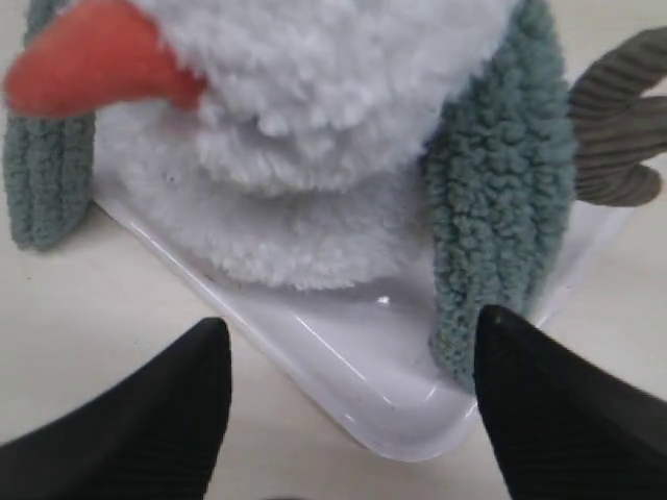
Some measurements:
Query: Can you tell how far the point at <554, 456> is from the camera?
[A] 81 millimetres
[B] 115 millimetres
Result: [A]
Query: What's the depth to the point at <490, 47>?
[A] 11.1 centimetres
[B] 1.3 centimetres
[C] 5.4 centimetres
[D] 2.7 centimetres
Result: [A]
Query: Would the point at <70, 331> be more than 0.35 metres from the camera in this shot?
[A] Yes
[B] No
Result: [B]
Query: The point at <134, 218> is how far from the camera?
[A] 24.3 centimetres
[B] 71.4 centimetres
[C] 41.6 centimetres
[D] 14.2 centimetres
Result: [A]
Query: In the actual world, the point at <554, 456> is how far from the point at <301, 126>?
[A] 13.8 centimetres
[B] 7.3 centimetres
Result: [B]
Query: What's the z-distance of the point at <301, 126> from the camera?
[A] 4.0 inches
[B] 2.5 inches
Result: [A]
